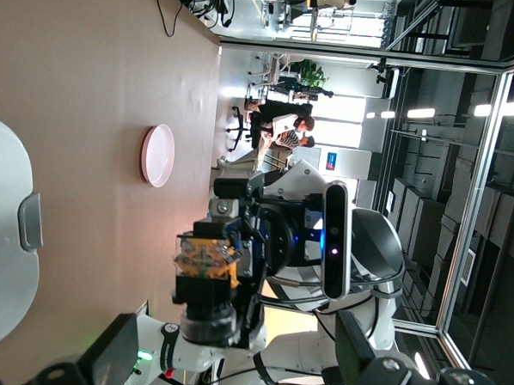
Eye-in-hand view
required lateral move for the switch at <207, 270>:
Left.
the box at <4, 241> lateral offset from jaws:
Left by 24.6 centimetres.
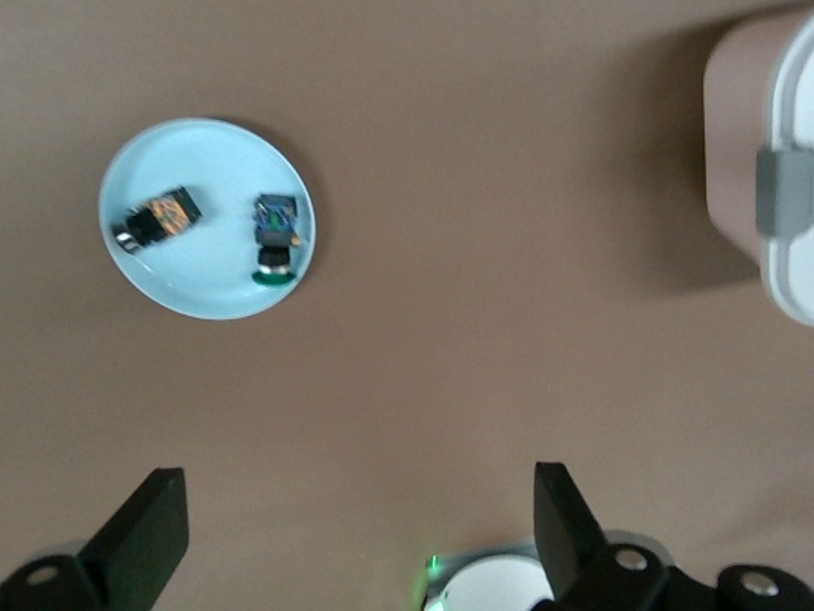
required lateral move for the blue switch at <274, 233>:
Left.
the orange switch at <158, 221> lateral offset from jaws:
Left by 19.9 centimetres.
